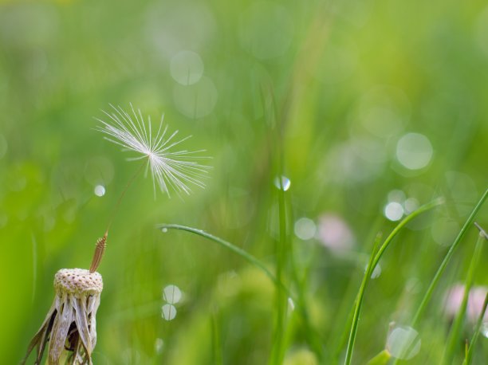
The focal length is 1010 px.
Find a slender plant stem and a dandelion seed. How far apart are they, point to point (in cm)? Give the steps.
Slender plant stem: pixel (227, 246), depth: about 10.5 cm
Dandelion seed: pixel (155, 150), depth: about 10.6 cm
Offset across the image: about 1.3 cm
Depth offset = 10.6 - 10.5 = 0.1 cm
Total distance = sqrt(offset across the image^2 + depth offset^2) = sqrt(1.3^2 + 0.1^2) = 1.3 cm
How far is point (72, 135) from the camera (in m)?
0.15
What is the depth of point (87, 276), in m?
0.09
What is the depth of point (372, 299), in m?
0.14
